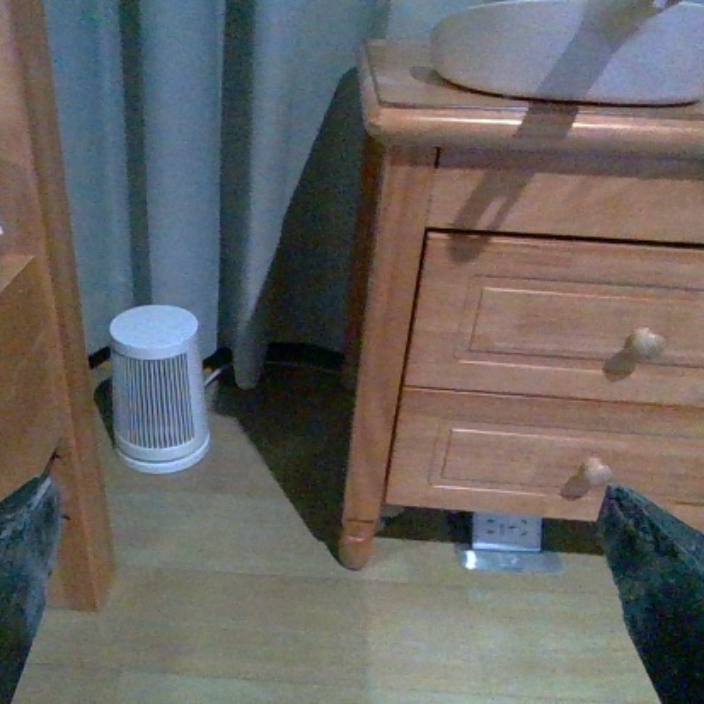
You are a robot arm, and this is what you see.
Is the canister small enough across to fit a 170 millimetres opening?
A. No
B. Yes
B
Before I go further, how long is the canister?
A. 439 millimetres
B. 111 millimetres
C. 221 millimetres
C
